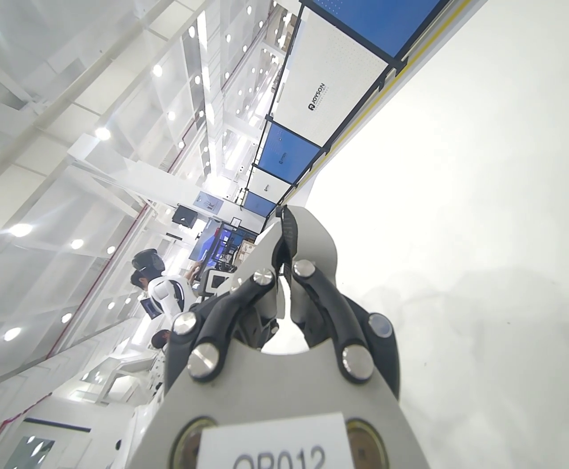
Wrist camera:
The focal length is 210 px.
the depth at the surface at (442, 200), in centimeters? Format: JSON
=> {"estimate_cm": 20}
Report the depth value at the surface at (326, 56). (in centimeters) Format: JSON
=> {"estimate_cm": 208}
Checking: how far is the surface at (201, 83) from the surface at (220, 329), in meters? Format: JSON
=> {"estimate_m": 6.84}
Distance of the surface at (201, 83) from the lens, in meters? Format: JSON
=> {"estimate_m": 5.30}
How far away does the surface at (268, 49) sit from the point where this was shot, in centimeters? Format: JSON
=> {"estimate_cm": 575}
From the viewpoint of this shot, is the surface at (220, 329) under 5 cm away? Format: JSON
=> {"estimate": false}
